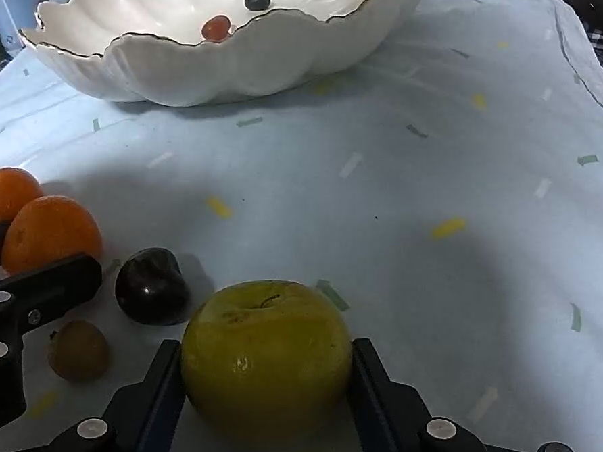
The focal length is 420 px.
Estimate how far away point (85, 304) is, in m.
0.16
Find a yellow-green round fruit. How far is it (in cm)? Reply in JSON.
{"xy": [265, 352], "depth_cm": 9.5}
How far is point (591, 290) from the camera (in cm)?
13.0
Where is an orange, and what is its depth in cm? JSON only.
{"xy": [55, 227], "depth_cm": 14.4}
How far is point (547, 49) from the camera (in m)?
0.26
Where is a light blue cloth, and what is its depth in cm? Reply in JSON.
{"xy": [497, 221], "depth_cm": 15.9}
